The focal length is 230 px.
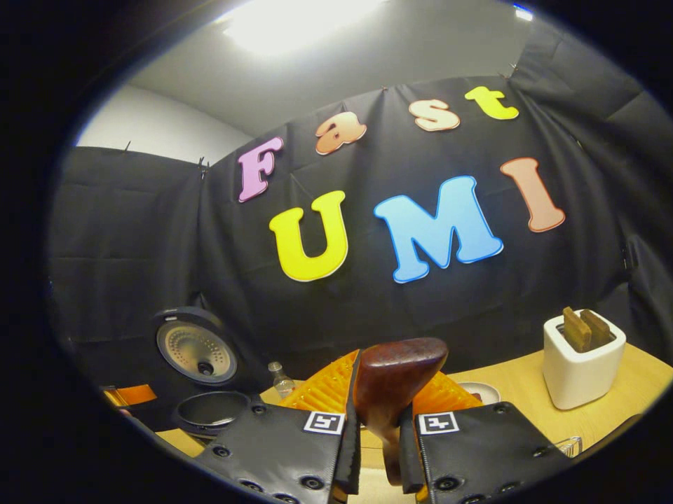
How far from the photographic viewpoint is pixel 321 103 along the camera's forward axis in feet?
6.076

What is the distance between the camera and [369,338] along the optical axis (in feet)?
2.125

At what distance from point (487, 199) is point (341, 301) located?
0.591 metres

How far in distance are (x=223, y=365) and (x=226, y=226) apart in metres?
0.733

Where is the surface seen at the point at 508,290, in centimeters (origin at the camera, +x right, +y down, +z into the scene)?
(48.5, 12.5, 49.6)

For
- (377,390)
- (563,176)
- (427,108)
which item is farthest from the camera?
(427,108)

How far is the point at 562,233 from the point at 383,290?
63.3 cm

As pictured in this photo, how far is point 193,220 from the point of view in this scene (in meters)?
1.029

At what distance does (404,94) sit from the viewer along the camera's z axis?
2.462 ft

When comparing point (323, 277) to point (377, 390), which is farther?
point (323, 277)

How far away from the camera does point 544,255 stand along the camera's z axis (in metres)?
0.457

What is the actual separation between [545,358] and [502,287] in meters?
0.291

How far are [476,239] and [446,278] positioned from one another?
0.157 metres

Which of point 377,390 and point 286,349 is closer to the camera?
point 377,390

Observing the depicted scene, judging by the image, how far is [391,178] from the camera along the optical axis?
2.270ft

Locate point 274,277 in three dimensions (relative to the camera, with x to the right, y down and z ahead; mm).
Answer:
(-227, 102, 791)

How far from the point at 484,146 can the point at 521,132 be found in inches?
8.52

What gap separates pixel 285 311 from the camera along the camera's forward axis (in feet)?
2.511

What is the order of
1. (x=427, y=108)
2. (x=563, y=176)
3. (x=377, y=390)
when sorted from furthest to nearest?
(x=427, y=108) > (x=563, y=176) > (x=377, y=390)

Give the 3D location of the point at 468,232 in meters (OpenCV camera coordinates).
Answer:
(0.378, -0.067, 0.568)

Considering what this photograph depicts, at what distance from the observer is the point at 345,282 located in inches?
27.35

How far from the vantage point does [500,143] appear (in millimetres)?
559

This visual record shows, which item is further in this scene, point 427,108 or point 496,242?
point 427,108
